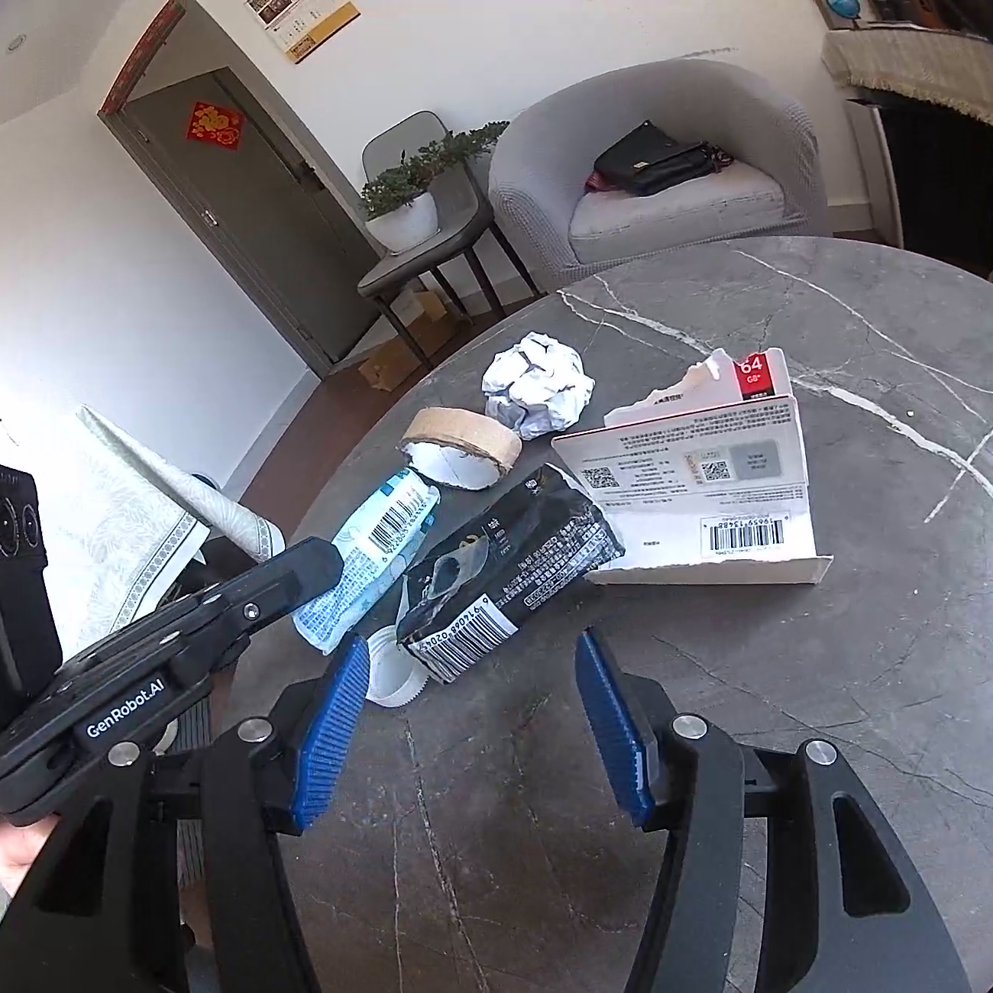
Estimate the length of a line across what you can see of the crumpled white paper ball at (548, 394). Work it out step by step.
True span ≈ 4.7 cm
Edges: (492, 360), (581, 414)
Apparent span = √((581 − 492)² + (414 − 360)²) = 104 px
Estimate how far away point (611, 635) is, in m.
0.14
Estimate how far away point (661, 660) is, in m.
0.12
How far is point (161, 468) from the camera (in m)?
0.57
